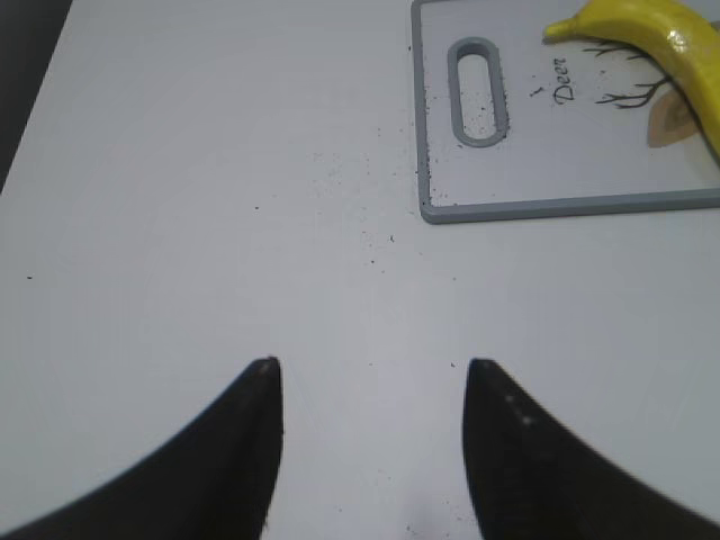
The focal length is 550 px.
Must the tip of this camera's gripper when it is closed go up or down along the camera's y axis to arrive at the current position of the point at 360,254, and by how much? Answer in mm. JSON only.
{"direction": "up", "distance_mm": 31}

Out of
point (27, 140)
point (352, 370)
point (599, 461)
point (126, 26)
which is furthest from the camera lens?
point (126, 26)

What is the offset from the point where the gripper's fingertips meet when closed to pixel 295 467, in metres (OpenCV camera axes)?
(-0.041, 0.089, 0.194)

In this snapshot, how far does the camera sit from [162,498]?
0.068 meters

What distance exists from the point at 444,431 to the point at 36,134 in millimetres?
435

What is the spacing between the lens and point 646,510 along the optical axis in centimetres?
6.7

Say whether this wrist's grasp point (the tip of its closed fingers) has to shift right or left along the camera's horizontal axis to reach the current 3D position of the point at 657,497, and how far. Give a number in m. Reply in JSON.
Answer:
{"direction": "right", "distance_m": 0.036}

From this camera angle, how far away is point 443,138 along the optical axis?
40.8cm

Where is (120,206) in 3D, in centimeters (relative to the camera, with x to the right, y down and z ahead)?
(-19.1, -3.7, 43.6)

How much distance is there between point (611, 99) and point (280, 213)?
0.251 meters

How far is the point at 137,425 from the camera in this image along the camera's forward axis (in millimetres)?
342

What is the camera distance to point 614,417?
0.979 ft

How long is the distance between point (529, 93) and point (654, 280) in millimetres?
166

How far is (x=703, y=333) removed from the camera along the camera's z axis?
31.3 cm

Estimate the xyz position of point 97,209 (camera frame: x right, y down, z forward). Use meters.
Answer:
(-0.210, -0.034, 0.438)

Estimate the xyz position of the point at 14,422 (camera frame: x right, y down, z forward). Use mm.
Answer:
(-224, 109, 357)

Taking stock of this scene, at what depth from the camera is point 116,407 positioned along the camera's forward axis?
1.150 ft

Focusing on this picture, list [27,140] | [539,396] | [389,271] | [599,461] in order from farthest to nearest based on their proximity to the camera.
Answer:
[27,140] > [389,271] > [539,396] > [599,461]

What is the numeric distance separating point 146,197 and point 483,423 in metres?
0.392

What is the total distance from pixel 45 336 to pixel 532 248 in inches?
13.26

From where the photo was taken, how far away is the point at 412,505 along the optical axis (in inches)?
11.55

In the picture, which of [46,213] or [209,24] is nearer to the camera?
[46,213]

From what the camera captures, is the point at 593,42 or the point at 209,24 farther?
the point at 209,24

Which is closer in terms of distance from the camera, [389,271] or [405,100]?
[389,271]

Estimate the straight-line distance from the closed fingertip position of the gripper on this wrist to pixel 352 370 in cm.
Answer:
22.0

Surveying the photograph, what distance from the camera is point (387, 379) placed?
0.330 m
